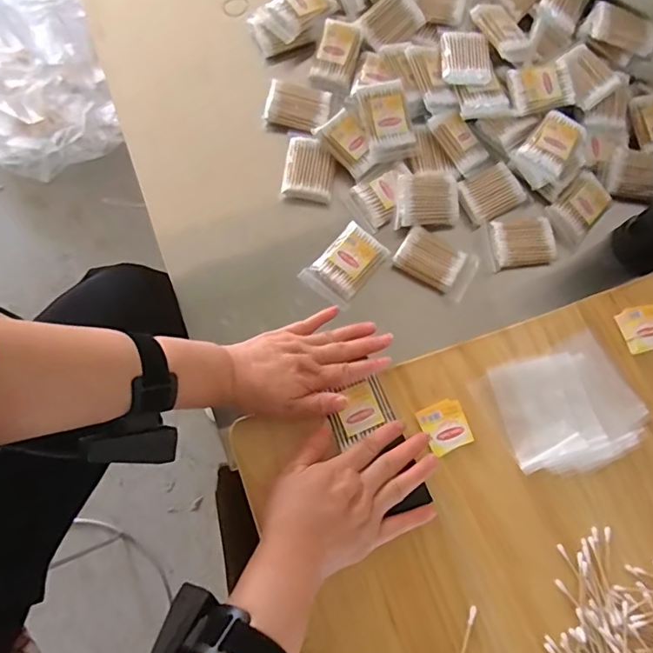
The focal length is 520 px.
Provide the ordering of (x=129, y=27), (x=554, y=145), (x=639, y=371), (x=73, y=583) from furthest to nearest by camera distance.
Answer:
(x=73, y=583) → (x=129, y=27) → (x=554, y=145) → (x=639, y=371)

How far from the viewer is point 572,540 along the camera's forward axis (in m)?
0.480

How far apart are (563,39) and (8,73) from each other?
1.027m

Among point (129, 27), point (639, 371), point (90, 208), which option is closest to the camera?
point (639, 371)

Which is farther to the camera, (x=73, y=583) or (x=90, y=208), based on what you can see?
(x=90, y=208)

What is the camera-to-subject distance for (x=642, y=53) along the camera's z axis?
0.633 meters

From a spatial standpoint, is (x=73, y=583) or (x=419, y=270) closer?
(x=419, y=270)

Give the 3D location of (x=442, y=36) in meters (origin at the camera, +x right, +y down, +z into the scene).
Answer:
(0.146, -0.364, 0.644)

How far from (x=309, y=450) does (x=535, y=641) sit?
0.262 metres

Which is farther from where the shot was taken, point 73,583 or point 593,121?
point 73,583

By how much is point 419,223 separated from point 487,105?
0.555 feet

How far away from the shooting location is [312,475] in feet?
1.467

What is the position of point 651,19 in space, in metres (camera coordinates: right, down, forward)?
(0.407, -0.383, 0.634)

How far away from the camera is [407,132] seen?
0.612m

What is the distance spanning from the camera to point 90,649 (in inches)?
34.24

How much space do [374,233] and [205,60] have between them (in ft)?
1.077

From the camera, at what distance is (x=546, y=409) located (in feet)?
1.671

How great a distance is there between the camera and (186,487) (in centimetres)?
93.6

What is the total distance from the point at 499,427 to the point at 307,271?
262mm

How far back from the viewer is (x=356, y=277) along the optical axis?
57.8cm

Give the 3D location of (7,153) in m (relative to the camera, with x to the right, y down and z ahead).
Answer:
(-0.629, -0.341, 1.037)

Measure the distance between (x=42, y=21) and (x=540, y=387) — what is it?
3.138 feet

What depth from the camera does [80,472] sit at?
0.523 m
